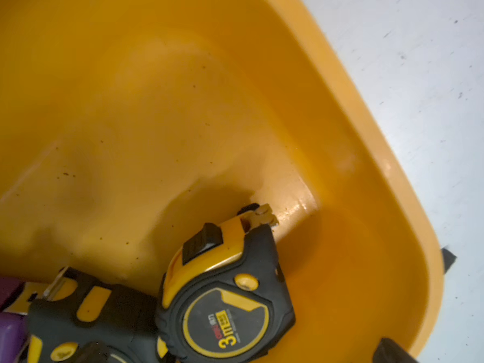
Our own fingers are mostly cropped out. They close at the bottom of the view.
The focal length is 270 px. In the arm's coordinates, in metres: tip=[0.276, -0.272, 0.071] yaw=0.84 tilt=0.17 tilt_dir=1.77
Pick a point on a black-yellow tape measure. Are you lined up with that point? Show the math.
Black-yellow tape measure: pixel (225, 313)
Going straight down, the gripper lands at: (235, 303)
Error right in the picture ≈ -0.005 m
Error up in the picture ≈ -0.005 m
Picture right, in the arm's axes = (cos(yaw), sin(yaw)) = (cos(0.84), sin(0.84)) = (0.667, 0.745)
Picture up, in the arm's axes = (-sin(yaw), cos(yaw)) = (-0.745, 0.667)
Move = error right * picture right + error up * picture up = -0.005 * (0.667, 0.745) + (-0.005) * (-0.745, 0.667) = (0.000, -0.007) m
Goal = tip + move = (0.276, -0.272) + (0.000, -0.007) = (0.276, -0.279) m
Length of the move = sqrt(0.000^2 + (-0.007)^2) = 0.007 m
Lined up (within 0.02 m)? 0.007 < 0.02, so yes
